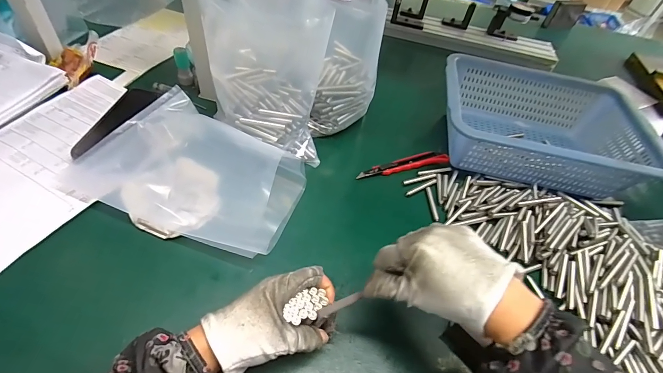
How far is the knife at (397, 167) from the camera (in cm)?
51.5
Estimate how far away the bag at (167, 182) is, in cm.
42.1
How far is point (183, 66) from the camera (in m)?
0.555
